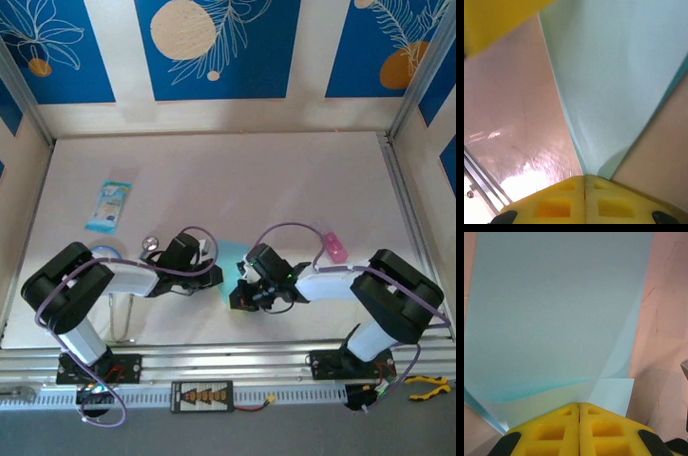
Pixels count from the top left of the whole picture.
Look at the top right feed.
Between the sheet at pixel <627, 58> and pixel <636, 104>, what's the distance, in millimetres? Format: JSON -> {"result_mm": 14}
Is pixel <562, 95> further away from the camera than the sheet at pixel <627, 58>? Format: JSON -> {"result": true}
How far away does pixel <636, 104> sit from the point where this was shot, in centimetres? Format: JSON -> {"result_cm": 6.7}
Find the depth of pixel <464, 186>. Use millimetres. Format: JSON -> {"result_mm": 320}
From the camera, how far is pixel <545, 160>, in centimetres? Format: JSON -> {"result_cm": 12.2}
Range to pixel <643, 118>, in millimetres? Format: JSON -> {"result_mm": 67}
